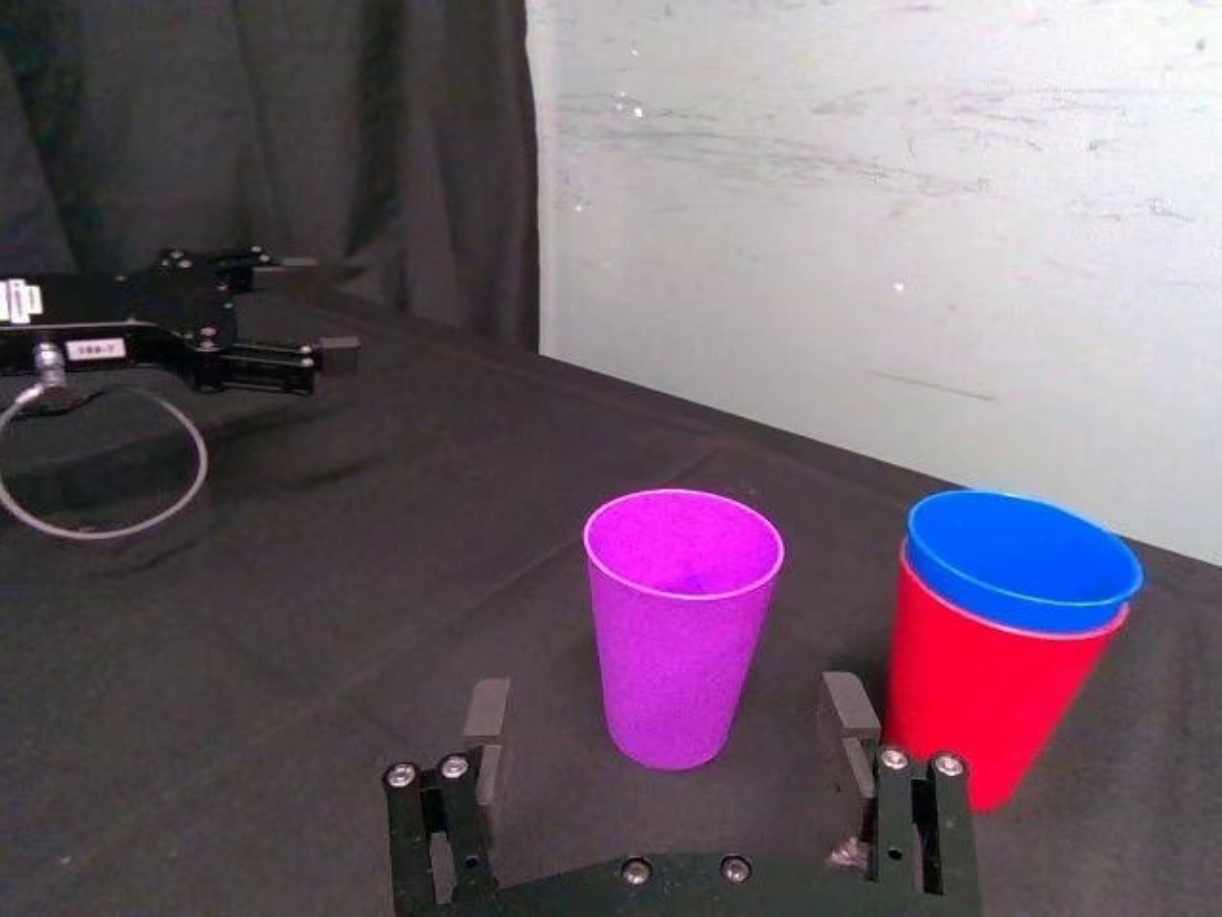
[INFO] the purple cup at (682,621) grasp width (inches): 2.1
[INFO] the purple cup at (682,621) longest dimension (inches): 3.7
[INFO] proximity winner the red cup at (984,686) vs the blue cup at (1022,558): red cup
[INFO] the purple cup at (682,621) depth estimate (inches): 8.6
